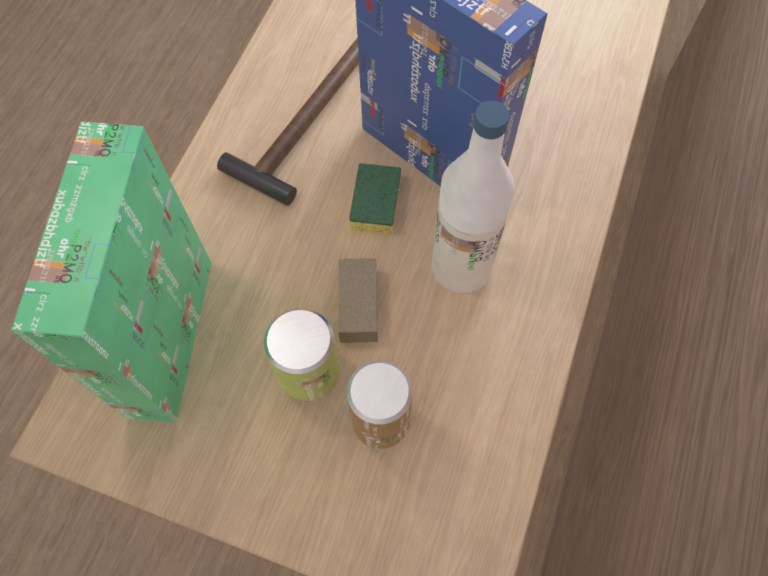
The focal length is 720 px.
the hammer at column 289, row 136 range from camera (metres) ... 0.966
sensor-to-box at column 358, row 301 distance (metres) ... 0.852
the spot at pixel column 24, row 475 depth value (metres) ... 1.639
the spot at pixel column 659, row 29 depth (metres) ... 1.072
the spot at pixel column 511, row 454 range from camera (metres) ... 0.809
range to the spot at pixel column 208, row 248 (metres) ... 0.923
